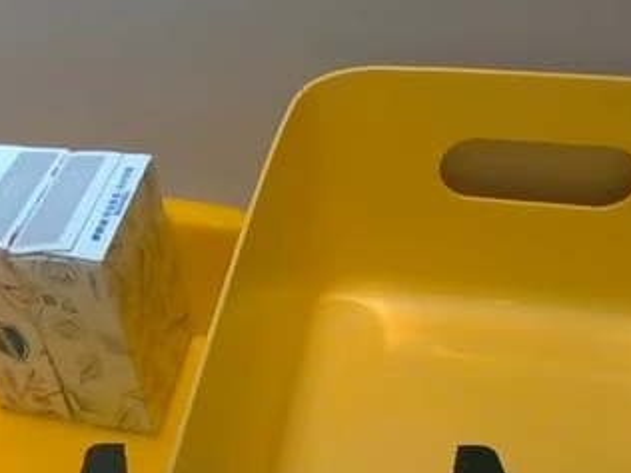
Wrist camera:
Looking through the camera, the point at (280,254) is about 29.6 centimetres away.
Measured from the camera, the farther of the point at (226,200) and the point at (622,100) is the point at (226,200).
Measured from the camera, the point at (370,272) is 38.4 centimetres away.
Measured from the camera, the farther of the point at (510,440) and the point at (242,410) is the point at (510,440).
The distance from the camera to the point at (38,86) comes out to 36.7 centimetres.
